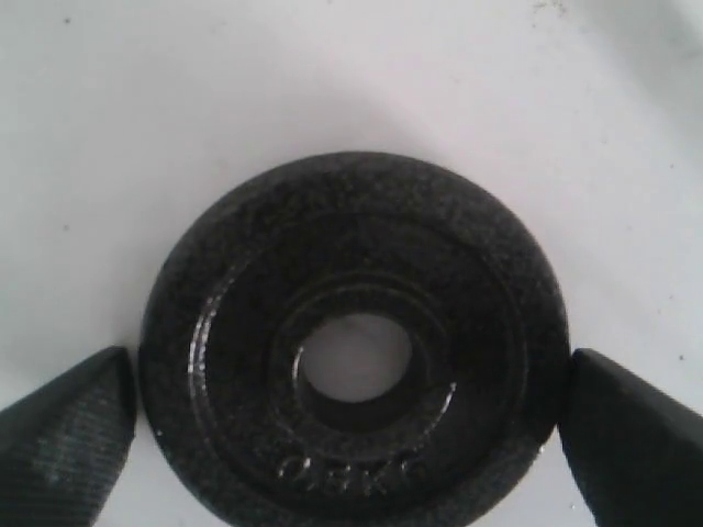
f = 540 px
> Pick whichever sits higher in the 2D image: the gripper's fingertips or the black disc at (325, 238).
In the 2D image, the black disc at (325, 238) appears higher than the gripper's fingertips.
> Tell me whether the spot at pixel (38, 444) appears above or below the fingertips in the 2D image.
The spot at pixel (38, 444) appears below the fingertips in the 2D image.
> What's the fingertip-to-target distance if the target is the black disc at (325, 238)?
I'd put it at 3.6 centimetres.
